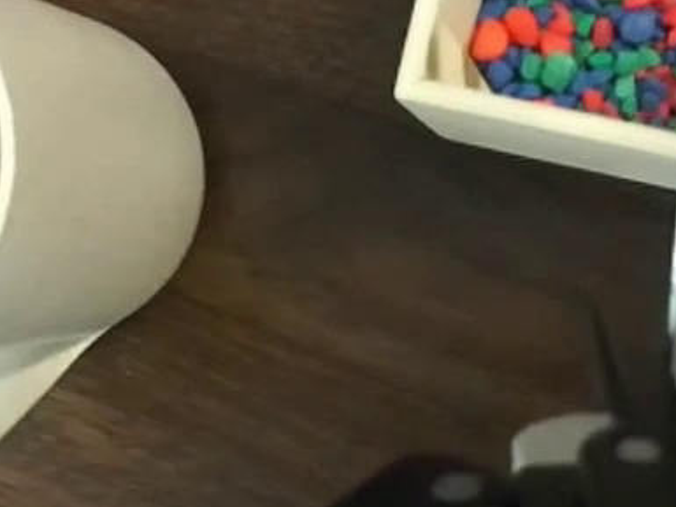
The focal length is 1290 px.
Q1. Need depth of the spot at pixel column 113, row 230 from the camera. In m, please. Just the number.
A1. 0.27

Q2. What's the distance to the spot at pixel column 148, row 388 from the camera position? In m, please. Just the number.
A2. 0.33

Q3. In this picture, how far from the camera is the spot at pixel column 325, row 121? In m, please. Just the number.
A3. 0.32

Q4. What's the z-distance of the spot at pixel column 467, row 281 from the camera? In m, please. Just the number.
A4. 0.31

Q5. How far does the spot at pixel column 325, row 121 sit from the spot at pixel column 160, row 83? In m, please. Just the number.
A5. 0.04

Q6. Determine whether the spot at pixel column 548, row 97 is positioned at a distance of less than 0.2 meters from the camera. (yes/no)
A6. No

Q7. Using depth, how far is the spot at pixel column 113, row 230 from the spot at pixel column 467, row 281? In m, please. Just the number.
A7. 0.09

